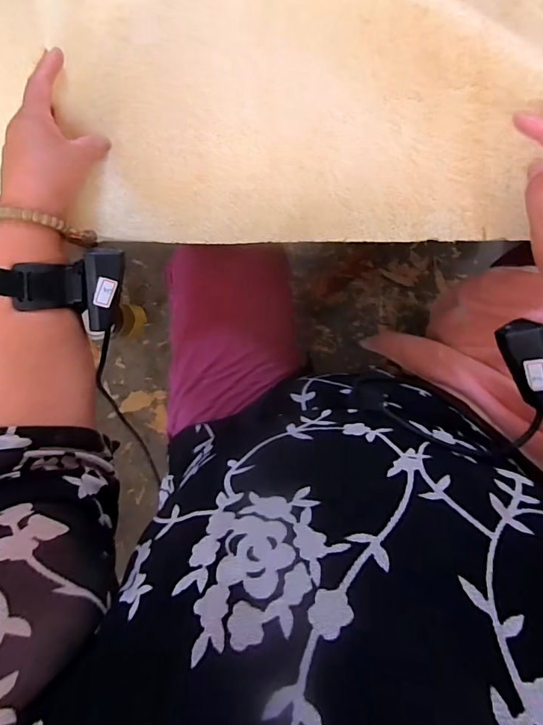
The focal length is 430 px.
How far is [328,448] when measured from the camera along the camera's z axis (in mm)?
337

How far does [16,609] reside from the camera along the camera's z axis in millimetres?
249

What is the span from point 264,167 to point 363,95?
0.356 feet

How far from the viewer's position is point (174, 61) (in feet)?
1.246

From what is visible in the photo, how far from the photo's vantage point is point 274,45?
36.7 centimetres

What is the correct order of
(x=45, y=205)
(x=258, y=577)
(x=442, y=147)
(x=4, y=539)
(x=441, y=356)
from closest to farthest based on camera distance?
(x=258, y=577)
(x=4, y=539)
(x=45, y=205)
(x=442, y=147)
(x=441, y=356)

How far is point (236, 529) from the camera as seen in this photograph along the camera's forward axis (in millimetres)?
267

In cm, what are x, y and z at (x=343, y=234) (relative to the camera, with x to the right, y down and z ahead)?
(6.7, -12.1, 38.7)

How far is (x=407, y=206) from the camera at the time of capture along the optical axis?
0.375 metres

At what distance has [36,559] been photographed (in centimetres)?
27.6

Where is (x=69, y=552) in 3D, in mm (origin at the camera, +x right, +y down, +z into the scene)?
(-129, 116, 294)

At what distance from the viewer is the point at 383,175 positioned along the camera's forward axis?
1.219ft

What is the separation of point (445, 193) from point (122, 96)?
0.320m

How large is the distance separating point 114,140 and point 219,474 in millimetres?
329

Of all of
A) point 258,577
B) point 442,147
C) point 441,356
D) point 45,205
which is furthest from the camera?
point 441,356

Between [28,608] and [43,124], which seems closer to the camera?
[28,608]

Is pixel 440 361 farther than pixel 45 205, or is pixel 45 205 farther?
pixel 440 361

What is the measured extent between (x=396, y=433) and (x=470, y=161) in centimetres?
23.7

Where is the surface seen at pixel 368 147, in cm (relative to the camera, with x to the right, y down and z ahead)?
(8.9, -19.7, 36.7)

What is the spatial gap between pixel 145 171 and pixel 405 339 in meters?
0.371

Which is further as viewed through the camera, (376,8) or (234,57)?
(234,57)

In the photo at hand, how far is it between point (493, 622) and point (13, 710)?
0.214 meters

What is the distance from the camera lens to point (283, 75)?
36.7cm
